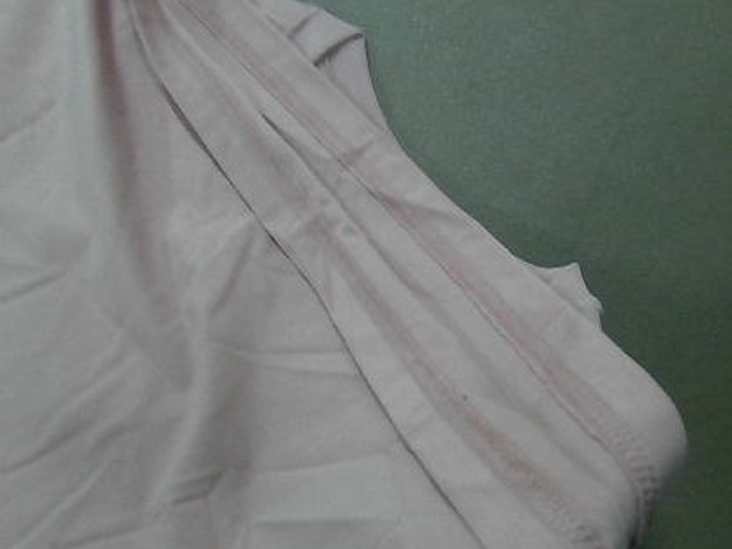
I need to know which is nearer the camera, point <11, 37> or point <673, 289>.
Point <673, 289>
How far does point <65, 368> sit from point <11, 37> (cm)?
15.4 cm
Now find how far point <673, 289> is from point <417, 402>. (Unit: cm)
10.1 cm
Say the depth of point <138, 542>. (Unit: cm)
28.8 cm
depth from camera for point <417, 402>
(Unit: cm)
25.7 cm
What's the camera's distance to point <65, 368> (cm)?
31.6 cm
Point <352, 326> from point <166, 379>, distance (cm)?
7.4 cm
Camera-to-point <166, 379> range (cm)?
30.2 cm
